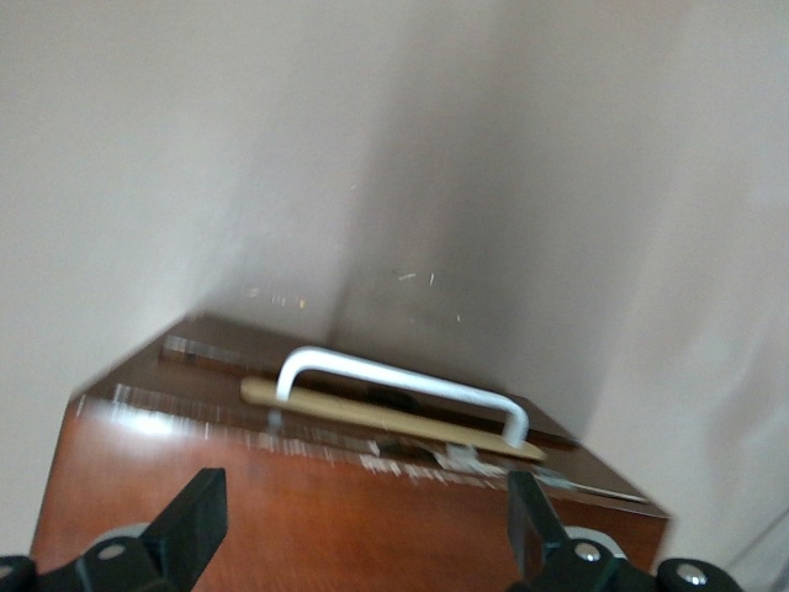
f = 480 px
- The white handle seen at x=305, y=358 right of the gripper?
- No
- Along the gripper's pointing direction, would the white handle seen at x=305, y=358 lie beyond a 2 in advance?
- Yes
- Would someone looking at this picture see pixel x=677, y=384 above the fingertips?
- Yes
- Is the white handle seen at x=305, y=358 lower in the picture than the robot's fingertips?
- No
